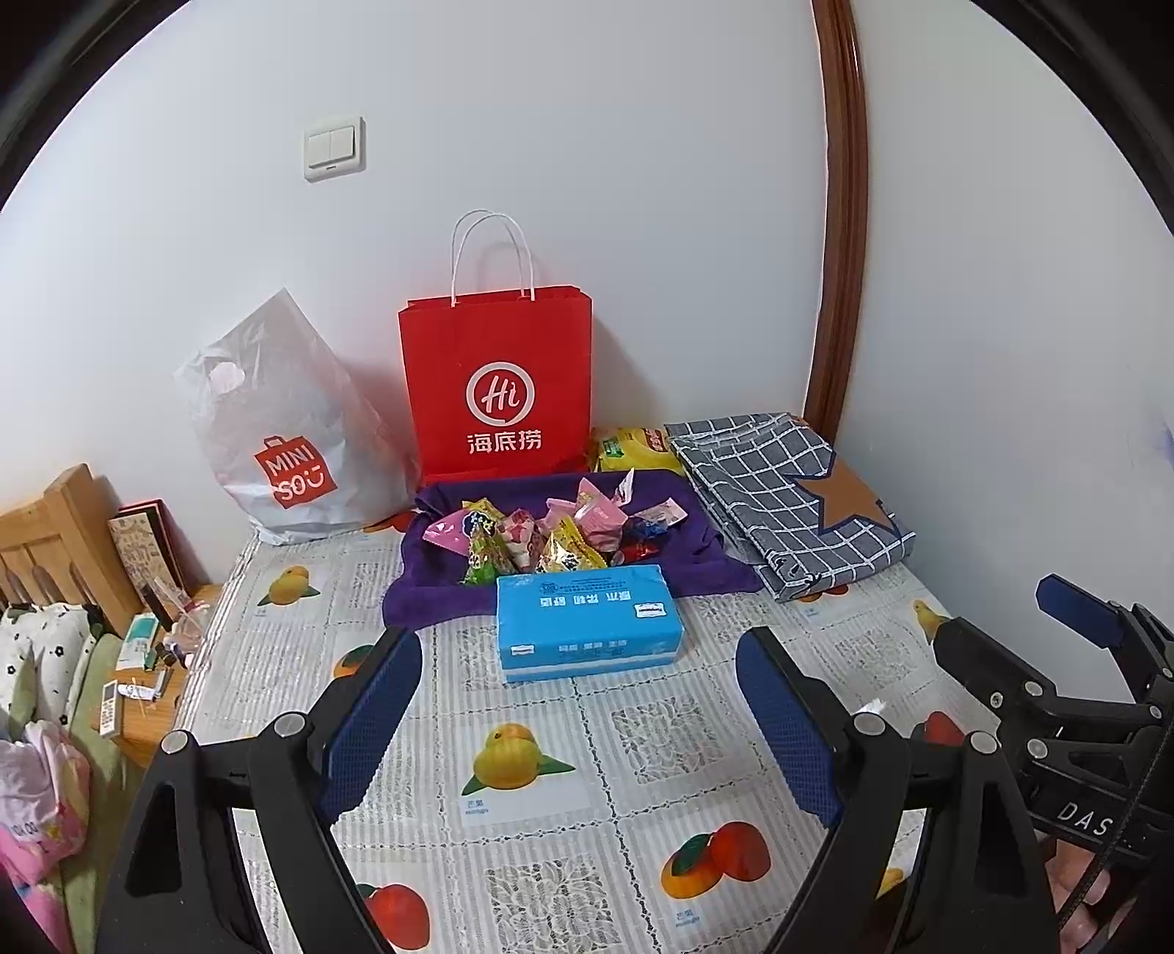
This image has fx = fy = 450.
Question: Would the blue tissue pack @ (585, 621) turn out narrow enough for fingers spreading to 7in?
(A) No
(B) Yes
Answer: B

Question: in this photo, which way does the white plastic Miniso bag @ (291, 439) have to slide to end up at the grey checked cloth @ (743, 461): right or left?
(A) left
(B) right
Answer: B

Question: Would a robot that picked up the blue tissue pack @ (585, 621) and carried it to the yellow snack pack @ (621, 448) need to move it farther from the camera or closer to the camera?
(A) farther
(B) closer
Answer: A

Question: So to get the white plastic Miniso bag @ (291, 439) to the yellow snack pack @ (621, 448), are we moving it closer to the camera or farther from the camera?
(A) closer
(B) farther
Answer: B

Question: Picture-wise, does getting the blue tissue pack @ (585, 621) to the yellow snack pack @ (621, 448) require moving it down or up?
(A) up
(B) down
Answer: A

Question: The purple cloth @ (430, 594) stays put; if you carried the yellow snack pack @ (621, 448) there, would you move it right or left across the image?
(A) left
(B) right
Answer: A

